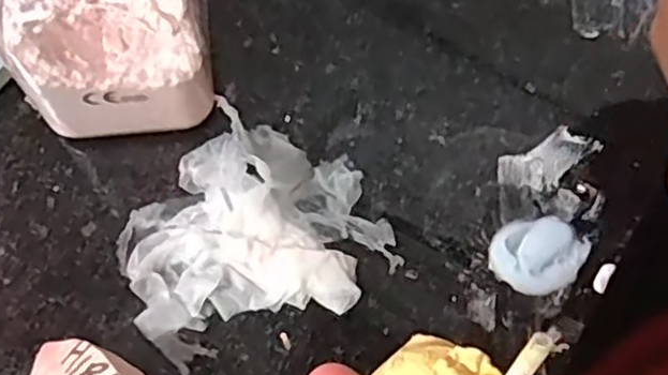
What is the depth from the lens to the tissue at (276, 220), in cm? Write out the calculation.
Edges: (156, 347), (345, 158)
Actual size across the line of sight ≈ 6.3 cm
Apparent size = sqrt((345 - 156)^2 + (347 - 158)^2) = 267 px
Focal length ≈ 720 px
Depth = focal length * actual size / apparent size = 720 * 6.3 / 267 = 17.0 cm
